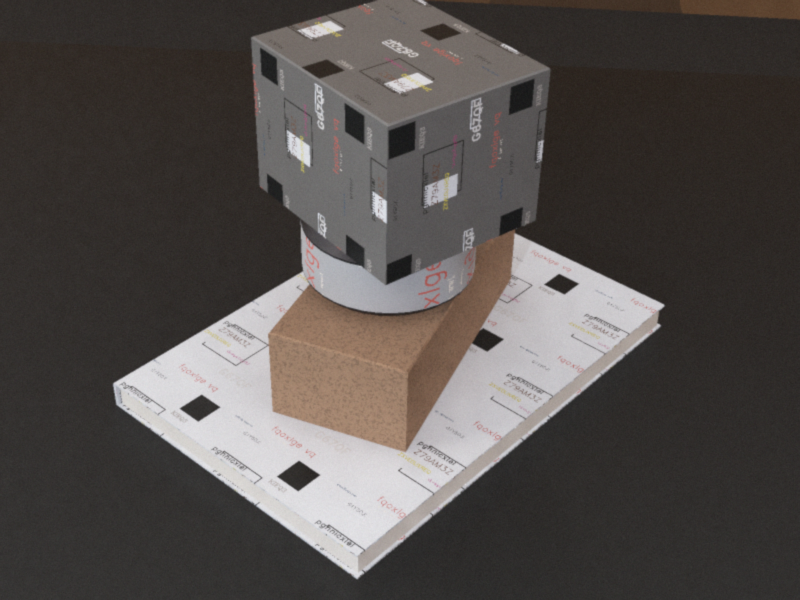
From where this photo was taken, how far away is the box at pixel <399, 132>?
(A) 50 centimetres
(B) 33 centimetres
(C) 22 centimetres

(A)

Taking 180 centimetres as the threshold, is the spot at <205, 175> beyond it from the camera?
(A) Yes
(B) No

(B)

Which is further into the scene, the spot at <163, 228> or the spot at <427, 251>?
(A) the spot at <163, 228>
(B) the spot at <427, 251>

(A)

